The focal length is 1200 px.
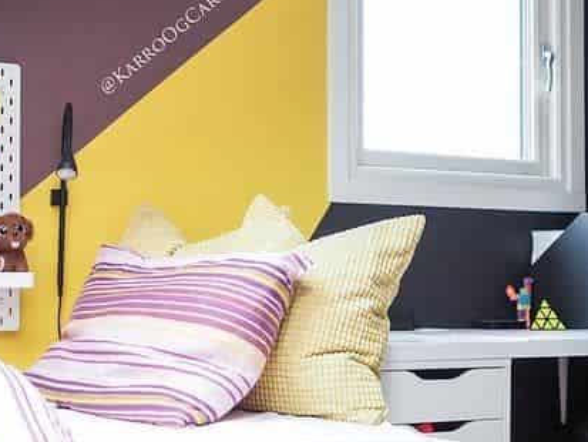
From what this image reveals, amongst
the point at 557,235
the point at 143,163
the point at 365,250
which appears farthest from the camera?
the point at 557,235

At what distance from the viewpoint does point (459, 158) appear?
341 cm

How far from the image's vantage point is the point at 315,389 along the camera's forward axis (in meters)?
2.30

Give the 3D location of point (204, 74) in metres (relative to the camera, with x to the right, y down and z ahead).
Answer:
(-0.22, -0.36, 2.97)

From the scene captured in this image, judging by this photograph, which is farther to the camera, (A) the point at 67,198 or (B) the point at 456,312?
(B) the point at 456,312

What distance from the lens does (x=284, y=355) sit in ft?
7.71

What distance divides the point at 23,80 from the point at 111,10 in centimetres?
29

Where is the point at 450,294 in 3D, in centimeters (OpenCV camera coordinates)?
(43, 20, 334)

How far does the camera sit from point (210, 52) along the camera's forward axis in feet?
9.80

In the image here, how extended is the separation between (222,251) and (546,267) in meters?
1.18

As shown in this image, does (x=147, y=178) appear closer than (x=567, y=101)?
Yes

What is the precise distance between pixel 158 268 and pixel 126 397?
398mm

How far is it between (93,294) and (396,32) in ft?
4.38

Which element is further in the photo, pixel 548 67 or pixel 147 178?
pixel 548 67

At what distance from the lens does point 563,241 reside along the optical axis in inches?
133

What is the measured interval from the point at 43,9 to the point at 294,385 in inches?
42.6

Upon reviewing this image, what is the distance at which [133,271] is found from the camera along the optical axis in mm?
2513

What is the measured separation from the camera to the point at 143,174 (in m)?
2.87

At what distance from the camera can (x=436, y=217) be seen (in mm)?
3339

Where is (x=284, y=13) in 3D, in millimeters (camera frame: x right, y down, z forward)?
(-27, -532, 3105)

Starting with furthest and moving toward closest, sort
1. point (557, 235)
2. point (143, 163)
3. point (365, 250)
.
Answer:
point (557, 235) > point (143, 163) > point (365, 250)

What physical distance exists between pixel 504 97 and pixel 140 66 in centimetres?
123

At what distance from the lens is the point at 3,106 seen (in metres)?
2.68
